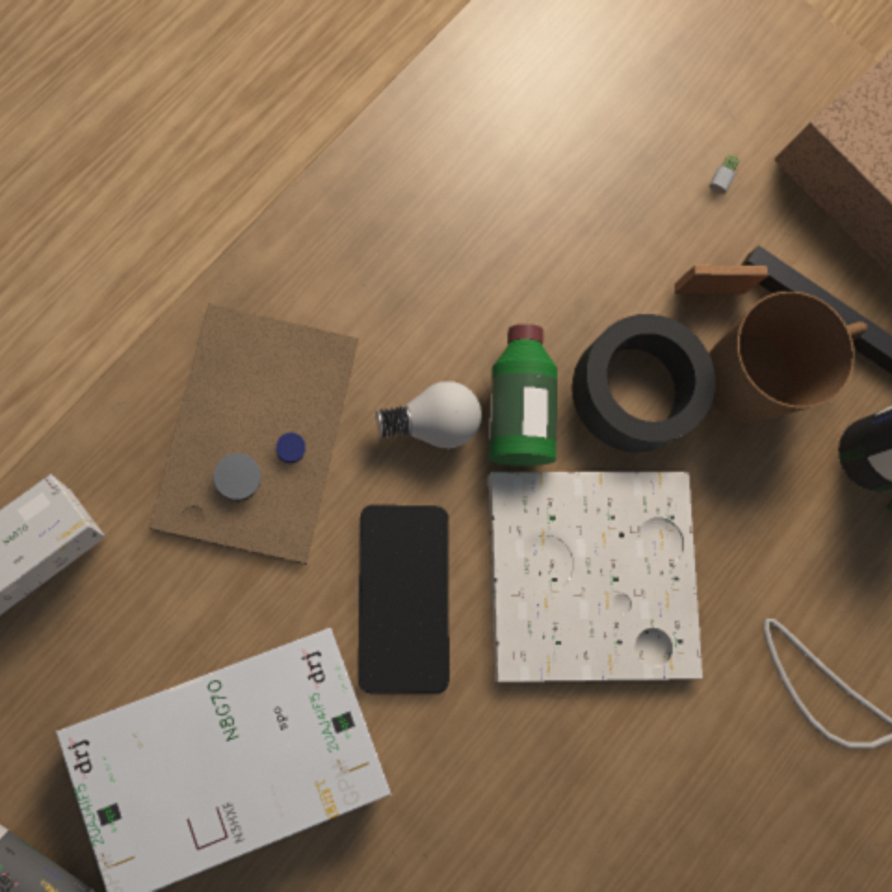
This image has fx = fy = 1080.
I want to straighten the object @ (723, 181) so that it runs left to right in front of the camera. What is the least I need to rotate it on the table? 62 degrees
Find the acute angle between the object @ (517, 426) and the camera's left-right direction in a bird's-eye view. 88 degrees
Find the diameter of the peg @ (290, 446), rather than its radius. 2.4 centimetres
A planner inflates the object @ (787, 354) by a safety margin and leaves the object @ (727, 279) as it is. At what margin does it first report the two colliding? 3.3 centimetres
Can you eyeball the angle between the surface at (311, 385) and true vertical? 90 degrees
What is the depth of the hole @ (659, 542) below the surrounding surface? 0.5 centimetres
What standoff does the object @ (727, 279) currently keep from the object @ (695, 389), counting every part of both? 4.5 centimetres
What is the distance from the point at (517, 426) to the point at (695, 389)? 15.7 centimetres
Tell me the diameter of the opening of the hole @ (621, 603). 1.7 centimetres
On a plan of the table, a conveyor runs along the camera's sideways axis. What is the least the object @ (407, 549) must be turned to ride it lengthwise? 90 degrees
